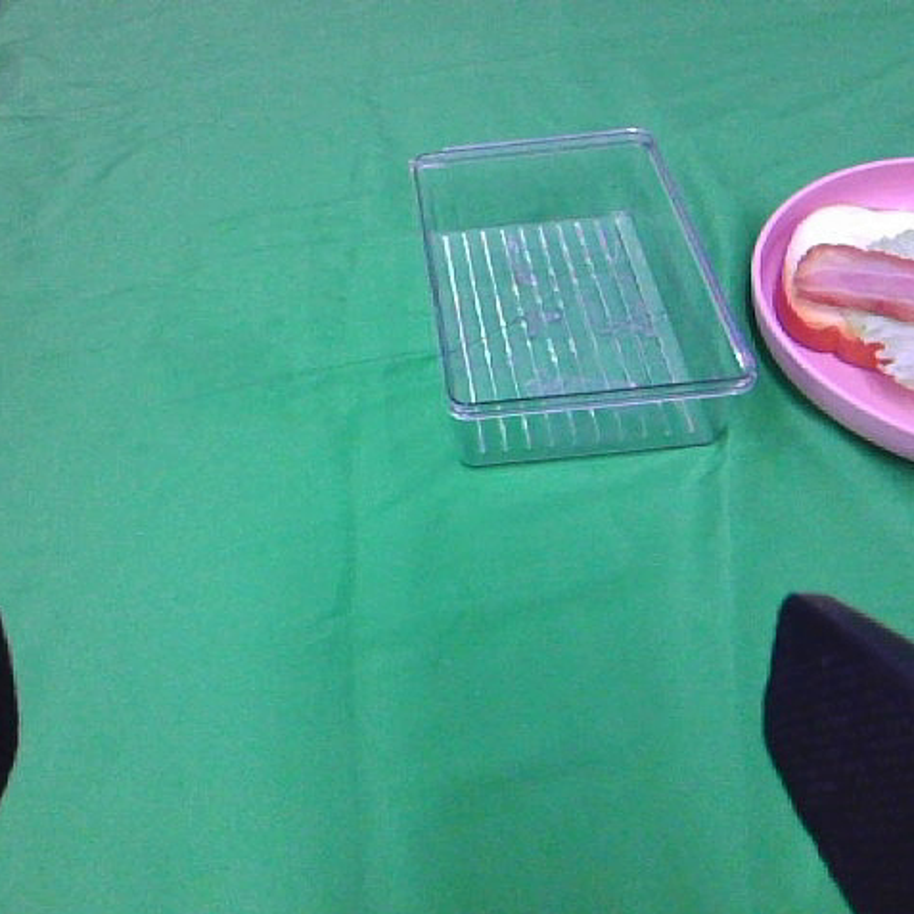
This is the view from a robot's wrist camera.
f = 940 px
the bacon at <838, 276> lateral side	right
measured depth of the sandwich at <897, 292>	45.0 cm
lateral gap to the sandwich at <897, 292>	right by 24.4 cm
